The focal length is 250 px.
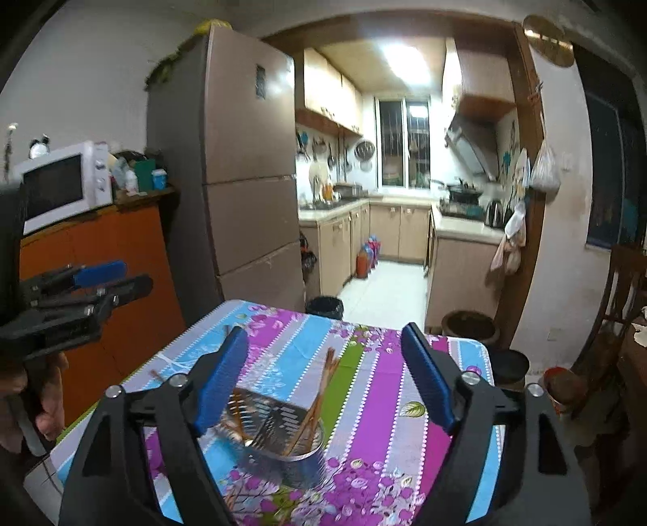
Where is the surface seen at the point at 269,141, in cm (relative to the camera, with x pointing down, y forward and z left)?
(-55.9, 98.4, 24.2)

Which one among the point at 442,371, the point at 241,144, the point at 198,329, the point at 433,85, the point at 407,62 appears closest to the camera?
the point at 442,371

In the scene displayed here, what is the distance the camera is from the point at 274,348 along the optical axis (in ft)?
1.796

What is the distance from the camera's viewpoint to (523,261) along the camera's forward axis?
101.4cm

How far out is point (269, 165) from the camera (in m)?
1.013

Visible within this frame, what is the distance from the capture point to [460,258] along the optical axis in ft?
4.476

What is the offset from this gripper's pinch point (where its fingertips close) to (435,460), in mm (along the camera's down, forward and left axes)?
(257, 135, -168)

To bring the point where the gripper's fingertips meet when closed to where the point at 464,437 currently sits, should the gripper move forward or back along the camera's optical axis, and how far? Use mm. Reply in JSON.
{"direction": "back", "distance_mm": 80}

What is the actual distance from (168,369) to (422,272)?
2.752 m

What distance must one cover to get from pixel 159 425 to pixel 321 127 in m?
2.798

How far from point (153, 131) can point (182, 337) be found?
1.038 m

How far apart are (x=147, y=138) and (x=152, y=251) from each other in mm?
664

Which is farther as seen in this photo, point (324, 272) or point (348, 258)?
point (348, 258)

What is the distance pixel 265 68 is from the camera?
0.820 meters

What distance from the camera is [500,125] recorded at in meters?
1.318

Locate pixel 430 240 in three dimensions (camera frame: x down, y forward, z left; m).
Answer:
(-0.255, 2.144, -0.984)

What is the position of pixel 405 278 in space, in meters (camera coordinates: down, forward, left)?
(0.123, 2.609, -0.881)

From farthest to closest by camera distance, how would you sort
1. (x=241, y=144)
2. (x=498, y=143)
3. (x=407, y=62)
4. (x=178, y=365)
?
(x=407, y=62) > (x=498, y=143) > (x=241, y=144) > (x=178, y=365)

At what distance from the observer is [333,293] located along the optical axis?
2.141 meters

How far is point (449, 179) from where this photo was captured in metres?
2.740

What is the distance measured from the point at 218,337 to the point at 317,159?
8.307 ft

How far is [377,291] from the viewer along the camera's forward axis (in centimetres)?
237.6

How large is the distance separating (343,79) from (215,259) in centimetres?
247.3

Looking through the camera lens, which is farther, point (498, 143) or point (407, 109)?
point (407, 109)

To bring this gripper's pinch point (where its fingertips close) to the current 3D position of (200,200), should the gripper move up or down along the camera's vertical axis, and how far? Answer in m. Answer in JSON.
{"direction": "up", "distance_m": 0.281}

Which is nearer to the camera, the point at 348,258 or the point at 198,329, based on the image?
the point at 198,329

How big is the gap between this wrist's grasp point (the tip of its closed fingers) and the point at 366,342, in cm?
46.3
